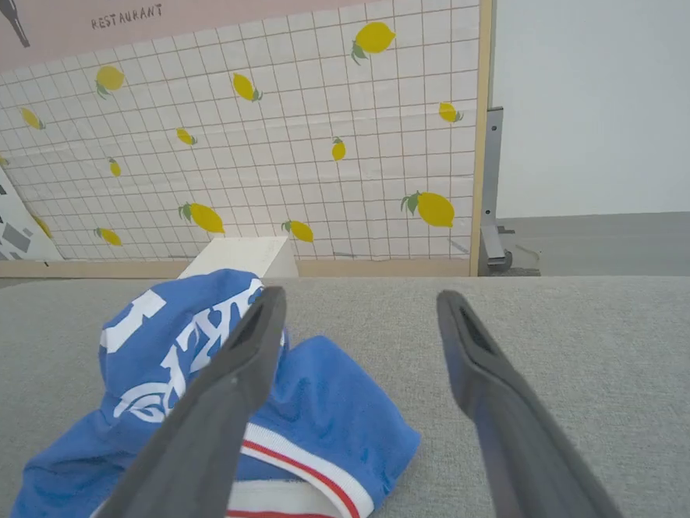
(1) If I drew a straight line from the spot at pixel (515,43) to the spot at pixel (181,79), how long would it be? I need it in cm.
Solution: roughly 70.3cm
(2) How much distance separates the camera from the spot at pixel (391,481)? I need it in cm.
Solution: 21.1cm or so.
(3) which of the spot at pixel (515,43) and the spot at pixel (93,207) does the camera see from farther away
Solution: the spot at pixel (93,207)
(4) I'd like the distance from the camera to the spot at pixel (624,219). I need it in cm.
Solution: Looks like 100.4cm.
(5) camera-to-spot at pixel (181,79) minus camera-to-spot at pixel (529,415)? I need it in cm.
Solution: The spot at pixel (181,79) sits 73.5cm further back.
